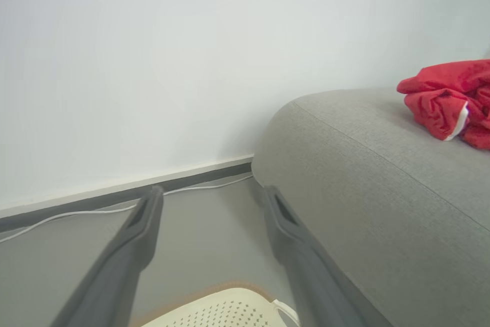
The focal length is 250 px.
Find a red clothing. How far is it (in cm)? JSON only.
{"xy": [471, 101], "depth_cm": 39.3}
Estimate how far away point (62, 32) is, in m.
0.403
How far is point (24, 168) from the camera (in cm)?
52.1
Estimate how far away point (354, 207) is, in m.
0.439
